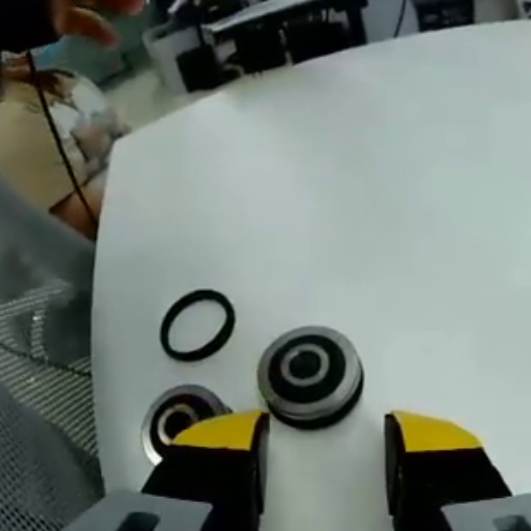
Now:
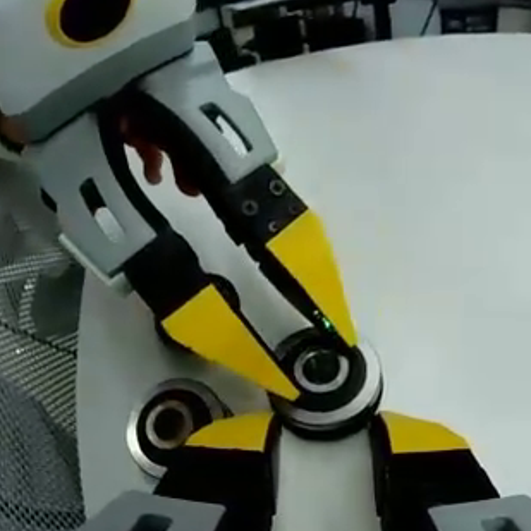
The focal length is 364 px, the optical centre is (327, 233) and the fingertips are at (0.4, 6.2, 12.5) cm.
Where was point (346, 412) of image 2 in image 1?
[328, 402]
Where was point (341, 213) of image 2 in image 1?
[326, 218]
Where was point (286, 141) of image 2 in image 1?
[272, 155]
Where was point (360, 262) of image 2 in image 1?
[344, 261]
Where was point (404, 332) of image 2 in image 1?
[386, 323]
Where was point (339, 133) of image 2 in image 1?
[321, 142]
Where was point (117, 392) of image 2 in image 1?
[130, 401]
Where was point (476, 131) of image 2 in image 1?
[451, 127]
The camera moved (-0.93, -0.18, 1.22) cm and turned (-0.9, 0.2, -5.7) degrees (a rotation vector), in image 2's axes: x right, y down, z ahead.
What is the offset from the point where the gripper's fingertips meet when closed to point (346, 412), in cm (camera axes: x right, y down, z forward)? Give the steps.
Match in image 1: (328, 402)
Lens distortion: too large to triangulate
Estimated depth ~ 11.2 cm
Right of the camera ~ 0.6 cm
Down from the camera ~ 6.0 cm
From the fingertips = (right, down, depth) - fingertips = (0.6, 6.0, 11.2) - (0.4, 6.2, 12.5) = (0.2, -0.2, -1.3) cm
Is that point where the fingertips would close? yes
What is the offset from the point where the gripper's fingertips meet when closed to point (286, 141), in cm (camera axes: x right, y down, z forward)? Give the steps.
Match in image 1: (272, 155)
Lens distortion: small
With the camera's turn undone = (272, 155) rotated by (0.9, -0.2, 5.7) degrees = (279, 144)
Shift in x = 279 - 286 = -7 px, too small to triangulate
Estimated depth ~ 30.0 cm
Right of the camera ~ -3.5 cm
Down from the camera ~ -7.7 cm
From the fingertips = (right, down, depth) - fingertips = (-3.5, -7.7, 30.0) - (0.4, 6.2, 12.5) = (-3.9, -13.9, 17.5) cm
Is that point where the fingertips would close? no
